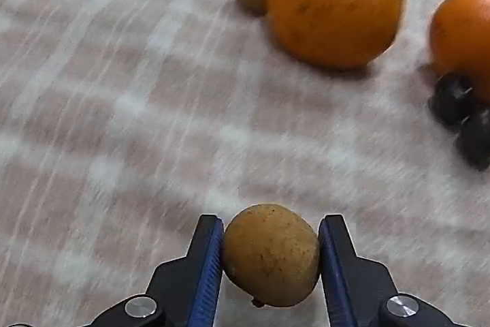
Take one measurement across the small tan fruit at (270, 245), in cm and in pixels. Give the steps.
Real size ≈ 2.9 cm
Endpoints: (269, 306), (272, 203)
Apparent size = √((272 - 269)² + (306 - 203)²) = 103 px
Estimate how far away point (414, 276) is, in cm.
15.3
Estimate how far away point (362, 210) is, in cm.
17.0
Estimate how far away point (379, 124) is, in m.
0.204
